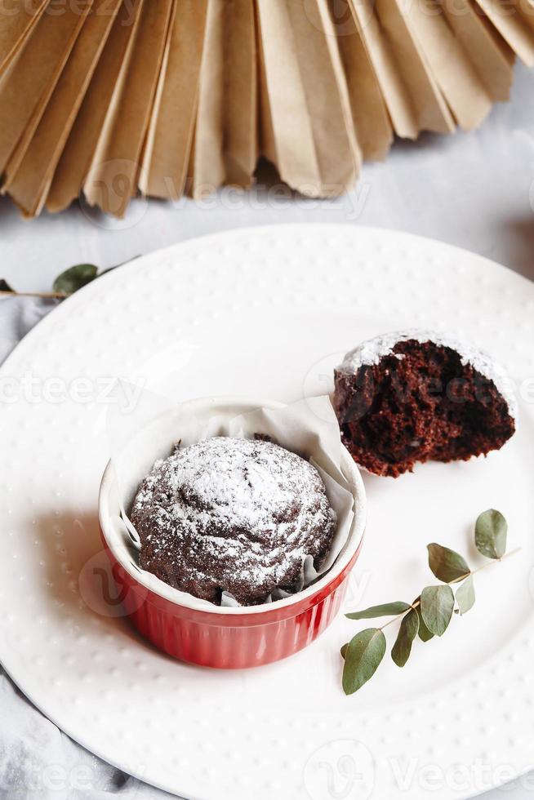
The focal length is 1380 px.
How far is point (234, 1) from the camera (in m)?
0.594
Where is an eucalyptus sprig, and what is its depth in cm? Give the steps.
Pixel: (424, 605)
Edge pixels: (343, 682), (506, 525)
Size in pixels = sqrt((506 - 343)^2 + (682 - 525)^2) = 226 px
Actual size: about 7.8 cm
Depth = focal length * actual size / size in pixels = 1380 * 7.8 / 226 = 47.6 cm
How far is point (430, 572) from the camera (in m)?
0.504
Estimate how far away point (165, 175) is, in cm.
64.3
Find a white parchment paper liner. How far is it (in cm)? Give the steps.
Pixel: (224, 420)
Edge pixels: (112, 450), (342, 472)
Size in pixels = sqrt((342 - 112)^2 + (472 - 450)^2) = 231 px
Actual size: about 8.2 cm
Depth = focal length * actual size / size in pixels = 1380 * 8.2 / 231 = 49.0 cm
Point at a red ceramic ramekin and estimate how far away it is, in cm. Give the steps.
Pixel: (229, 623)
Edge pixels: (121, 596), (344, 591)
Size in pixels = sqrt((344 - 121)^2 + (596 - 591)^2) = 223 px
Actual size: about 7.4 cm
Depth = focal length * actual size / size in pixels = 1380 * 7.4 / 223 = 45.8 cm
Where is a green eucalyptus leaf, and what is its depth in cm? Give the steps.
Pixel: (362, 659)
Edge pixels: (346, 694), (377, 628)
Size in pixels = sqrt((377 - 346)^2 + (694 - 628)^2) = 73 px
Actual size: about 2.5 cm
Depth = focal length * actual size / size in pixels = 1380 * 2.5 / 73 = 47.3 cm
